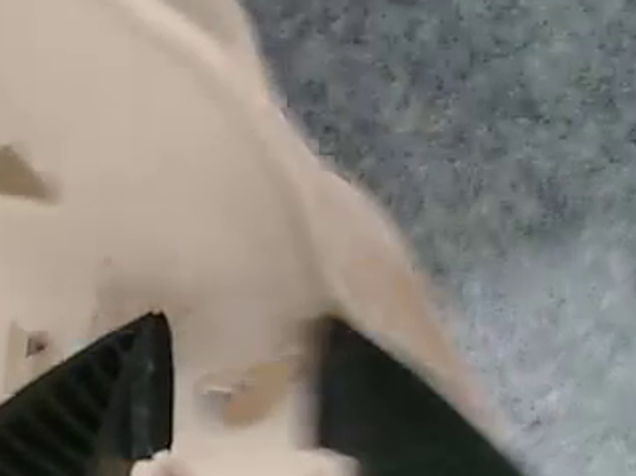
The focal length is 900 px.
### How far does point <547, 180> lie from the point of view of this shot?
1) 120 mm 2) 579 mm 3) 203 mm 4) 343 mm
3) 203 mm

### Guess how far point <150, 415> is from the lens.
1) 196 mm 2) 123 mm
2) 123 mm

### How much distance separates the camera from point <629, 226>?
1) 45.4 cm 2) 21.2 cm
2) 21.2 cm

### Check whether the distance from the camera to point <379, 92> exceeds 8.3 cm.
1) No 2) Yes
2) Yes

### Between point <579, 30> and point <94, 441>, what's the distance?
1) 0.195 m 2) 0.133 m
2) 0.133 m

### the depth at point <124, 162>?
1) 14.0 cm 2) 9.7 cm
1) 14.0 cm

